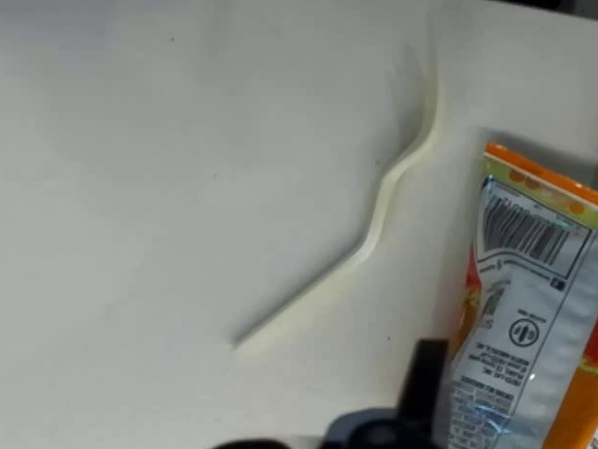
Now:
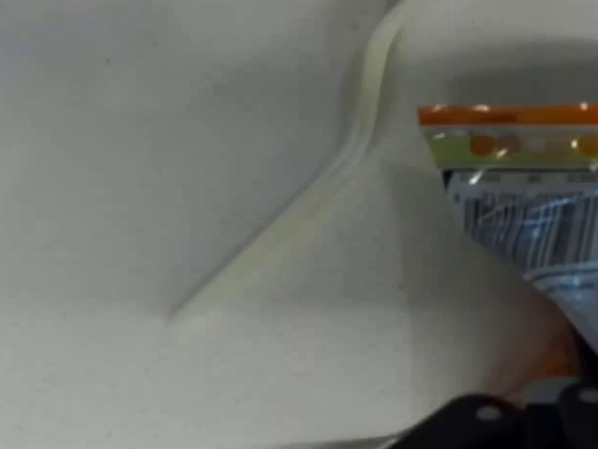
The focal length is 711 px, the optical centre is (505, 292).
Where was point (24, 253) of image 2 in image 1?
[149, 294]
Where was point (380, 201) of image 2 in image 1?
[381, 279]
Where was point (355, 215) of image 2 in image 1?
[363, 288]
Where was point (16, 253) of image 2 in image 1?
[144, 294]
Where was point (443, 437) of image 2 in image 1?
on the gripper
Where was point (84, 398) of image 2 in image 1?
[176, 391]
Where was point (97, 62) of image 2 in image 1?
[207, 175]
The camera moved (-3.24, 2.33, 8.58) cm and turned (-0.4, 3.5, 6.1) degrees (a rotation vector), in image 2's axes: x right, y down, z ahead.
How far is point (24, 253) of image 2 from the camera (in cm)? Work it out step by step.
Same point in image 1: (149, 294)
Lens distortion: small
Without the rotation = (149, 294) rotated by (0.4, -3.5, -6.1) degrees = (95, 330)
Parallax in y = 330 - 253 = 77 px
Pixels from centre = 330 - 292 = 38 px
Depth = (focal length * move down - pixels from centre * move ahead) / parallax = (711 * 2.33 - 38 * 8.58) / 77 = (1656.63 - 326.04) / 77 = 1330.59 / 77 = 17.3 cm
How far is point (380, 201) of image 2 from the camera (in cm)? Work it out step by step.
Same point in image 1: (381, 279)
Lens distortion: small
Without the rotation = (381, 279) rotated by (0.4, -3.5, -6.1) degrees = (335, 290)
Parallax in y = 290 - 201 = 89 px
Pixels from centre = 290 - 292 = -2 px
Depth = (focal length * move down - pixels from centre * move ahead) / parallax = (711 * 2.33 - (-2) * 8.58) / 89 = (1656.63 - (-17.16)) / 89 = 1673.79 / 89 = 18.8 cm
